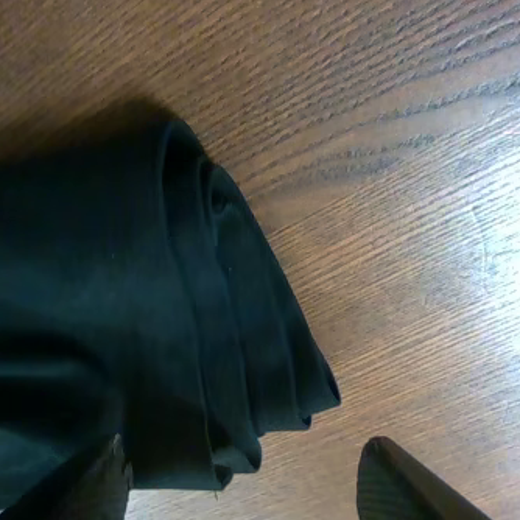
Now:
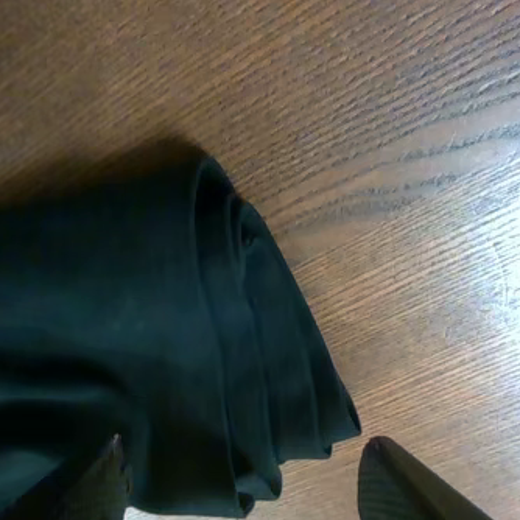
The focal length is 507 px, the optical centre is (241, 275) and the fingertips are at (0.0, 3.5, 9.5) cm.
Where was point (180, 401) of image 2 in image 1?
[155, 374]
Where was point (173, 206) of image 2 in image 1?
[140, 172]
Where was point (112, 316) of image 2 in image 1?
[81, 288]
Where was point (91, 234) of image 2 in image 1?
[55, 201]
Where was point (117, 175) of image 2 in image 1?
[82, 139]
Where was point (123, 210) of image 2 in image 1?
[88, 176]
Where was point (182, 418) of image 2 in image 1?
[158, 391]
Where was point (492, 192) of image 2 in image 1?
[472, 153]
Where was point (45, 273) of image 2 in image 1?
[10, 243]
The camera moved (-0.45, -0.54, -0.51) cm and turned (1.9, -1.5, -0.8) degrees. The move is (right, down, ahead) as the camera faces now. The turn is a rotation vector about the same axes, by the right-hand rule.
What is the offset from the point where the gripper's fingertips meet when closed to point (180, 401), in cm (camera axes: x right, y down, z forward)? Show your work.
Same point in image 1: (155, 374)
Lens distortion: small, but there's too little parallax to triangulate reliably
Depth by eye ~ 20.1 cm
Right of the camera = (x - centre x) * depth / focal length = (180 - 241) * 20.1 / 507 = -2.4 cm
Down from the camera = (y - centre y) * depth / focal length = (401 - 275) * 20.1 / 507 = 5.0 cm
From the fingertips = (right, down, depth) - fingertips = (-2.4, 5.0, 20.1) - (0.0, 3.5, 9.5) = (-2.4, 1.5, 10.6) cm
If I closed now, would that point be between the fingertips? no
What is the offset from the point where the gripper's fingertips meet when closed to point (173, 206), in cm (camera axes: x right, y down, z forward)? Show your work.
Same point in image 1: (140, 172)
Lens distortion: small
Corrected for the turn = (140, 172) rotated by (-1.9, 1.5, 0.8) degrees = (156, 189)
Parallax in x = 156 - 173 = -17 px
Pixels from centre = 156 - 241 = -85 px
Depth = (focal length * move right - pixels from centre * move ahead) / parallax = (507 * (-0.45) - (-85) * (-0.51)) / (-17) = (-228.15 - 43.35) / (-17) = -271.5 / (-17) = 16.0 cm
Right of the camera = (x - centre x) * depth / focal length = (173 - 241) * 16.0 / 507 = -2.1 cm
Down from the camera = (y - centre y) * depth / focal length = (206 - 275) * 16.0 / 507 = -2.2 cm
From the fingertips = (right, down, depth) - fingertips = (-2.1, -2.2, 16.0) - (0.0, 3.5, 9.5) = (-2.1, -5.7, 6.5) cm
If I closed now, would that point be between the fingertips? no
